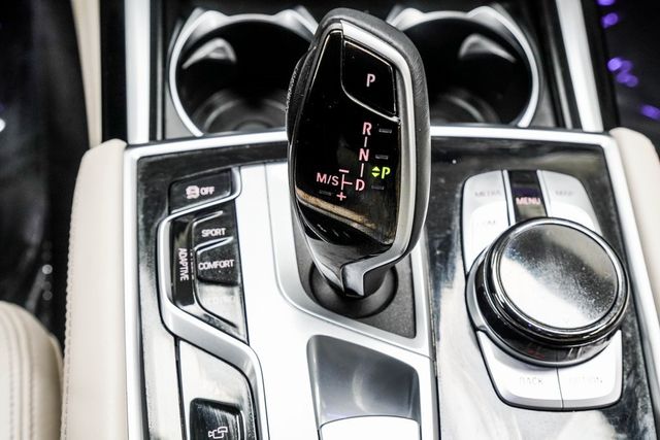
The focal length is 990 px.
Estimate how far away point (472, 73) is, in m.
0.46
